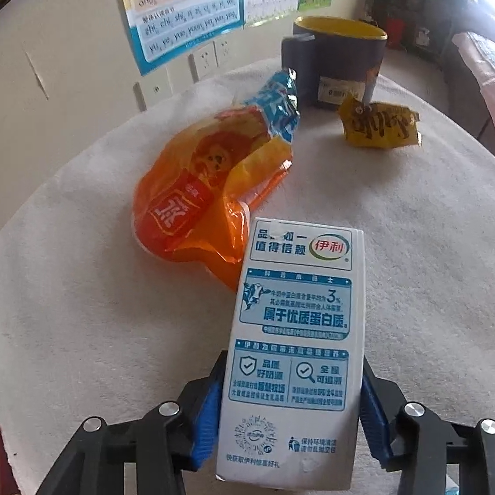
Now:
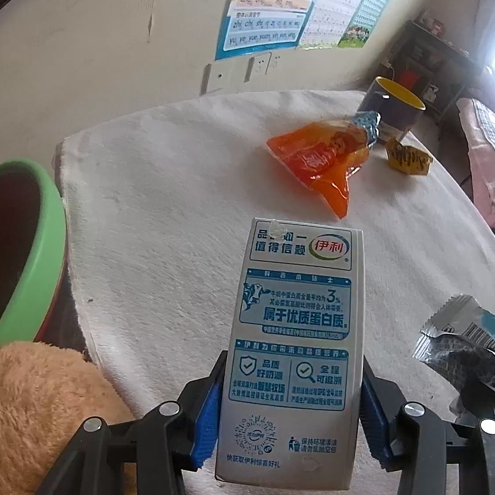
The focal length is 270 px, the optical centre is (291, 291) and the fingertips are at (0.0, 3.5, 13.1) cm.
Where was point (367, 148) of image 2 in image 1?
[278, 137]
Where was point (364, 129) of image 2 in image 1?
[260, 111]
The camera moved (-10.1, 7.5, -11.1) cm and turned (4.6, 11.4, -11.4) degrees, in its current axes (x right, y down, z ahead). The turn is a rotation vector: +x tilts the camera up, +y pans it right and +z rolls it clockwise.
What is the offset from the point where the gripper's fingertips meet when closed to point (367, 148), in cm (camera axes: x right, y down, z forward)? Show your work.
Match in image 1: (278, 137)
Lens distortion: too large to triangulate
Estimated depth: about 24.9 cm
Right of the camera: about 8.1 cm
Down from the camera: about -15.2 cm
From the fingertips = (right, down, depth) - fingertips = (8.1, -15.2, 24.9) - (0.0, 3.5, 13.1) = (8.1, -18.7, 11.8) cm
Would closing now pinch that exact spot? no
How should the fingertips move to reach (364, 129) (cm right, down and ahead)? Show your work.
Match in image 1: (260, 111)
Lens distortion: too large to triangulate
Estimated depth: about 23.6 cm
Right of the camera: about 7.6 cm
Down from the camera: about -16.9 cm
From the fingertips = (right, down, depth) - fingertips = (7.6, -16.9, 23.6) - (0.0, 3.5, 13.1) = (7.6, -20.4, 10.5) cm
Would closing now pinch that exact spot? no
